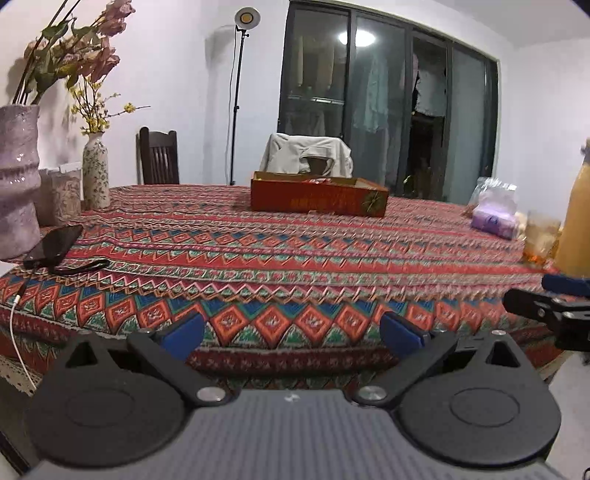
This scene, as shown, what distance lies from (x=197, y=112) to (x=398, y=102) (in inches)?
78.97

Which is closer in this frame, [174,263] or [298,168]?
[174,263]

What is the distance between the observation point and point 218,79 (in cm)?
184.0

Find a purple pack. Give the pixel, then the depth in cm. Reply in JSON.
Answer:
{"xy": [494, 222], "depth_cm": 58.9}

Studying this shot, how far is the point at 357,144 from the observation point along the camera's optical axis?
2.665m

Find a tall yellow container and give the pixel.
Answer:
(577, 222)

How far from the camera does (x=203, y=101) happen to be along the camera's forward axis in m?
1.821

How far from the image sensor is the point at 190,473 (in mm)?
34

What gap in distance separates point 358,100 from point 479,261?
8.501 feet

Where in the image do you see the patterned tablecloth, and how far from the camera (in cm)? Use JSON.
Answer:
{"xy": [295, 259], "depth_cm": 36.4}

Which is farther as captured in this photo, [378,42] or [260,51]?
[378,42]

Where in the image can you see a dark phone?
(54, 246)

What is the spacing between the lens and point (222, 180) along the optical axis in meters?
2.121

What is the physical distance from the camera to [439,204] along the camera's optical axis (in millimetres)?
958

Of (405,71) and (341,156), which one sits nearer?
(341,156)

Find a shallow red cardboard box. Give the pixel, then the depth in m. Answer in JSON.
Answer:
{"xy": [319, 198], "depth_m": 0.606}

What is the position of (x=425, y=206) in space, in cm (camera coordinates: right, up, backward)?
(47.0, 14.1, -89.0)

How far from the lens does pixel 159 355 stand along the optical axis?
0.074 m

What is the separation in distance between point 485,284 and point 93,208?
0.794 meters

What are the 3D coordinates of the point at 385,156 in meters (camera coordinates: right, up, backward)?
(0.991, 0.961, -2.728)

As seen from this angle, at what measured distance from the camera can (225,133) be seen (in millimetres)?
2006

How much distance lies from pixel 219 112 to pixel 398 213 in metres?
1.794
